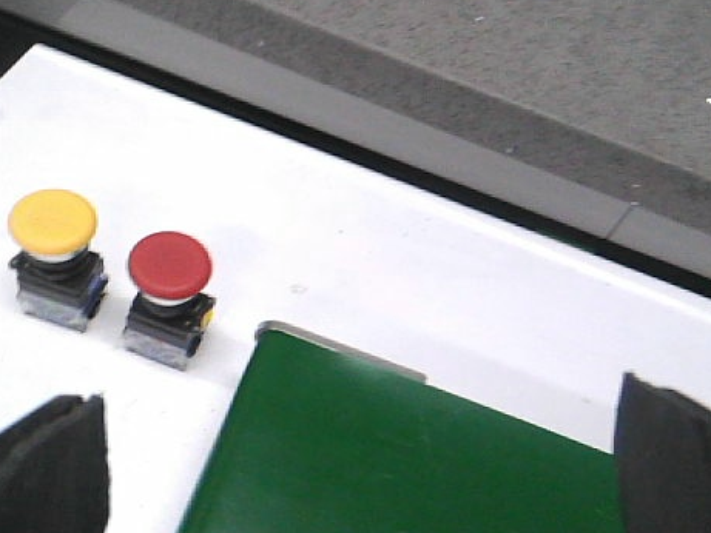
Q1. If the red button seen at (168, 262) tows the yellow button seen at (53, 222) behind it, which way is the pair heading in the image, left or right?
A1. Right

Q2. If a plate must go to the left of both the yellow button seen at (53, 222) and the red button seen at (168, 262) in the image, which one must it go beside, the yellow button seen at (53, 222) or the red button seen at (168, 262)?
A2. The yellow button

